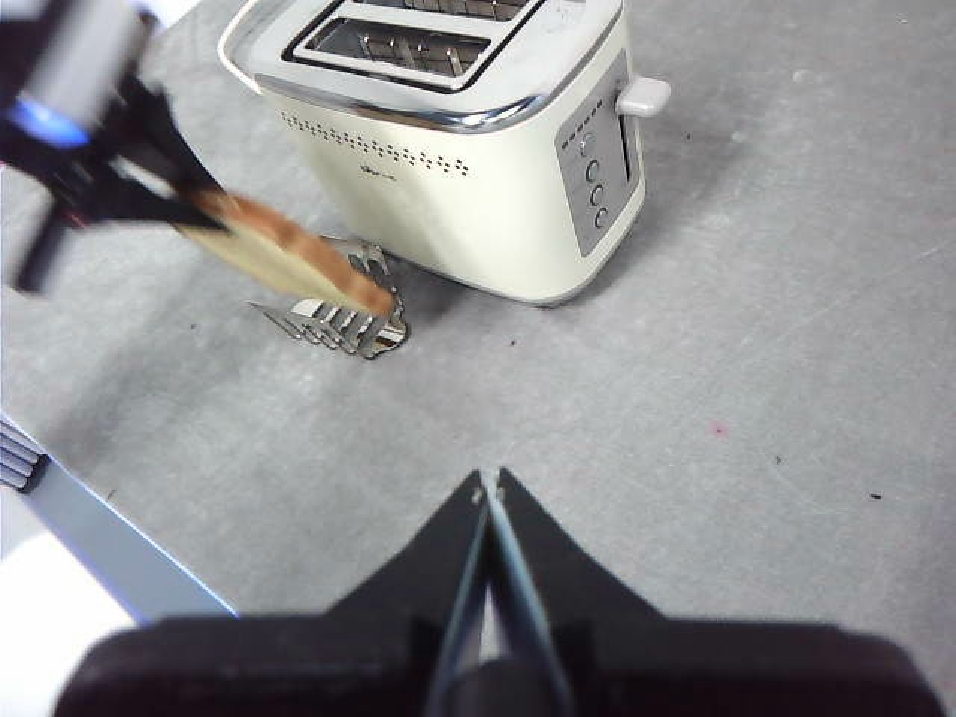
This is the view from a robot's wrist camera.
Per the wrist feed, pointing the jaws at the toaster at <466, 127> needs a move up.
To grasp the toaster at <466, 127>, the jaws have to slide left.
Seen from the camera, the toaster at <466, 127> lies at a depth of thirty-seven centimetres.
